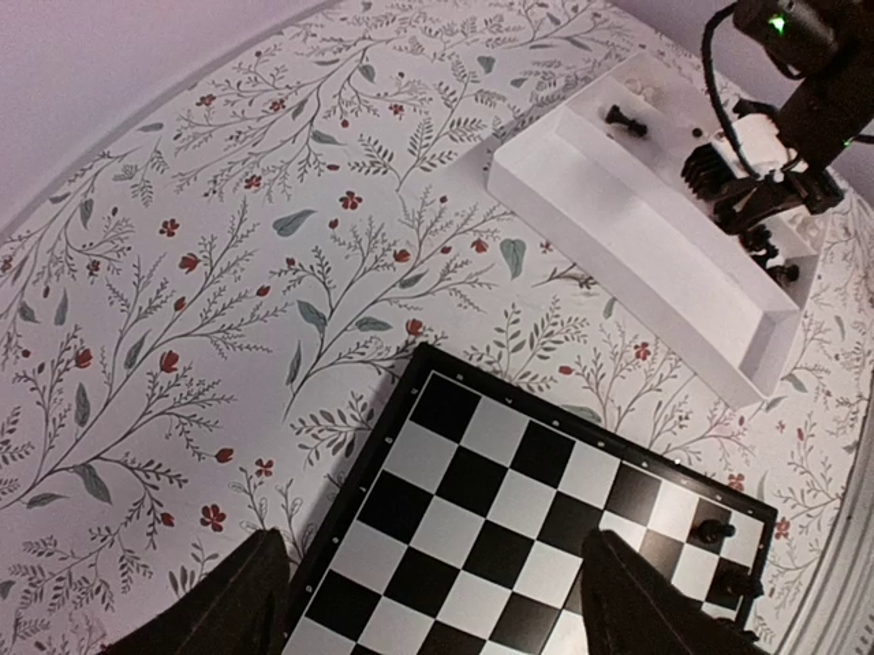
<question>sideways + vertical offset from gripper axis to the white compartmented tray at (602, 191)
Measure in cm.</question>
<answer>Shift 13.8 cm right and 3.0 cm up.</answer>
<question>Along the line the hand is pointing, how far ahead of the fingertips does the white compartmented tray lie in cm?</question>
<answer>It's 30.4 cm.</answer>
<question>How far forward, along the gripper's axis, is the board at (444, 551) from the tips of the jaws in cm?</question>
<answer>Around 9.2 cm to go.</answer>
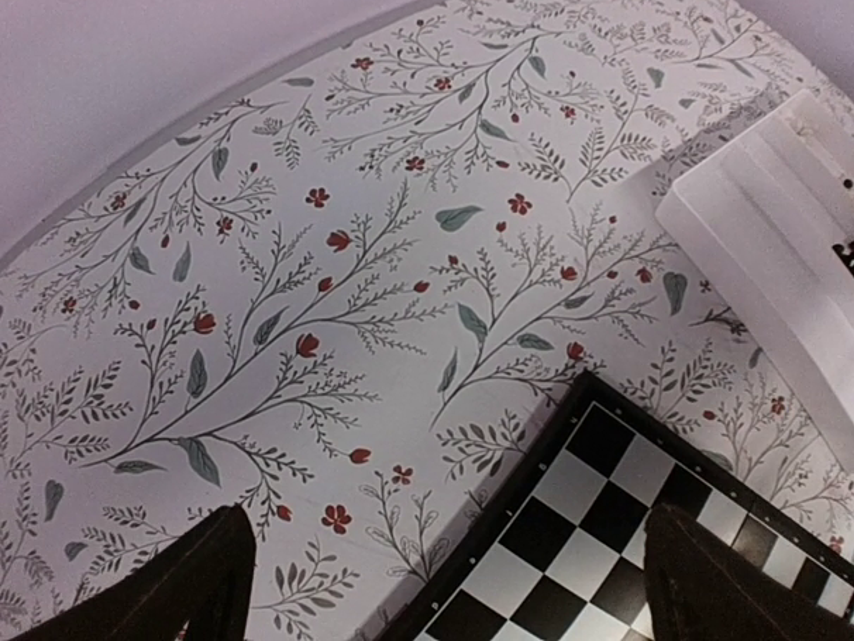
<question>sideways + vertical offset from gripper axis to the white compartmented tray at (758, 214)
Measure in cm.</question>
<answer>Shift 25.5 cm right and 0.4 cm up.</answer>
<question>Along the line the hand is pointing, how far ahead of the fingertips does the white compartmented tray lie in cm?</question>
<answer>It's 27.0 cm.</answer>
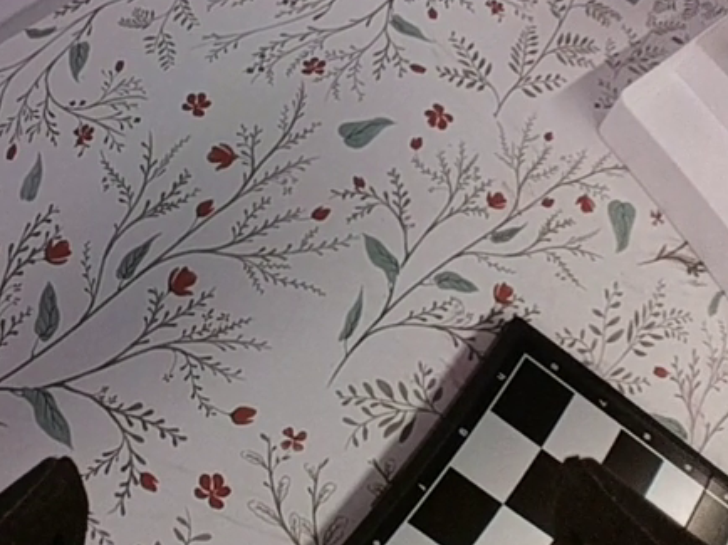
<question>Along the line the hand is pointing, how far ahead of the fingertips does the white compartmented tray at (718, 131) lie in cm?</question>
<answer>It's 25.5 cm.</answer>
